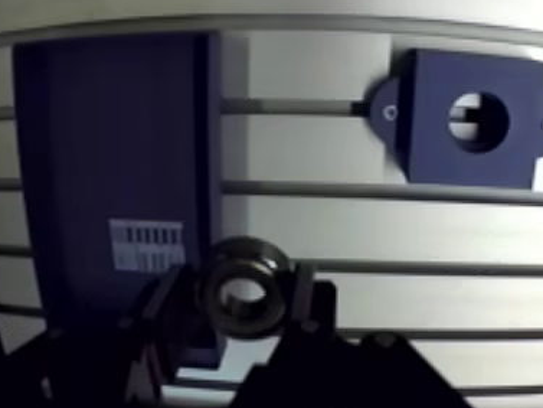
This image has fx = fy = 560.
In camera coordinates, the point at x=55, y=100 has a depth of 0.329 meters.
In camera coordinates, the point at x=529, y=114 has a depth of 0.278 meters.
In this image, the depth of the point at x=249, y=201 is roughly 0.342 meters.
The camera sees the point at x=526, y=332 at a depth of 0.351 meters.
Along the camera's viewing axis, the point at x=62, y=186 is 0.347 meters out.
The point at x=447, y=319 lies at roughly 0.351 meters from the camera.
